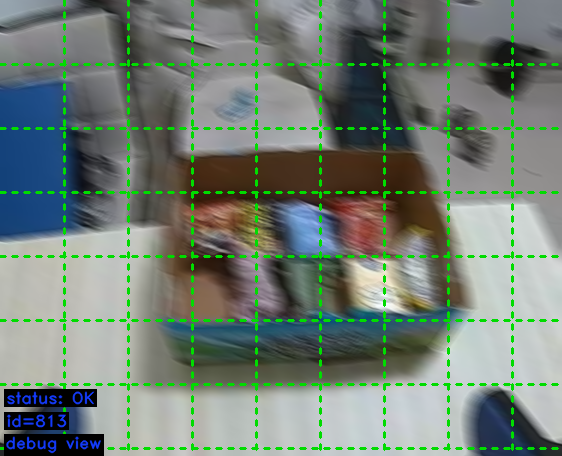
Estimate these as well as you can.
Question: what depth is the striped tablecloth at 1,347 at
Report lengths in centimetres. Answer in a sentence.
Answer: From the look of it, the striped tablecloth at 1,347 is 54.5 cm from the camera.

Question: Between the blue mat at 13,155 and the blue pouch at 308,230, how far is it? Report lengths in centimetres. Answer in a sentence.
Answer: The actual distance between the blue pouch at 308,230 and the blue mat at 13,155 is close to 73.7 cm.

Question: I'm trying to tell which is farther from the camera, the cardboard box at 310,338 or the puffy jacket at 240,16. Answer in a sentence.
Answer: Of the cardboard box at 310,338 and the puffy jacket at 240,16, the one sitting further away is the puffy jacket.

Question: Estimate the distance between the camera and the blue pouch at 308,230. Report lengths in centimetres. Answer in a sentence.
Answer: The distance from the camera to the blue pouch at 308,230 is 62.3 cm.

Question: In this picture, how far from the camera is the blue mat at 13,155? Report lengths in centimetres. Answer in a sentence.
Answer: In camera coordinates, the blue mat at 13,155 has a depth of 94.1 cm.

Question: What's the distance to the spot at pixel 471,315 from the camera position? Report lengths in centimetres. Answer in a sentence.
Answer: The spot at pixel 471,315 lies at roughly 59.6 cm from the camera.

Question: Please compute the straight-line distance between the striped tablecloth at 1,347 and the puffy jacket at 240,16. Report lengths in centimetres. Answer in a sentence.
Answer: A straight line from the striped tablecloth at 1,347 to the puffy jacket at 240,16 would be 111.0 cm long.

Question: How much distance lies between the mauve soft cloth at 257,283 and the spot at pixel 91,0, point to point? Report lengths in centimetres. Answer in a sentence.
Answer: Measured point to point, the mauve soft cloth at 257,283 and the spot at pixel 91,0 are 168.0 cm apart.

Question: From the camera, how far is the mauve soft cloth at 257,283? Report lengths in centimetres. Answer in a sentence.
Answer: In camera coordinates, the mauve soft cloth at 257,283 has a depth of 56.1 cm.

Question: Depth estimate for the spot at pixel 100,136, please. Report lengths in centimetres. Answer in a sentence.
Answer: The estimated depth of the spot at pixel 100,136 from the camera is 114.7 cm.

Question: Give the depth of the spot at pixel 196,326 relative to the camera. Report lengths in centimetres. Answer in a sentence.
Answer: Seen from the camera, the spot at pixel 196,326 lies at a depth of 46.5 cm.

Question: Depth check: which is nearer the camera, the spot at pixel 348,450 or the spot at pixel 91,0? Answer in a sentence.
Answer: From the camera's viewpoint, the closer of the spot at pixel 348,450 and the spot at pixel 91,0 is the spot at pixel 348,450.

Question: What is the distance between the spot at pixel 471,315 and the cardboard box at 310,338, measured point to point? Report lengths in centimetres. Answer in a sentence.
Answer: The distance separating the spot at pixel 471,315 and the cardboard box at 310,338 is roughly 24.4 cm.

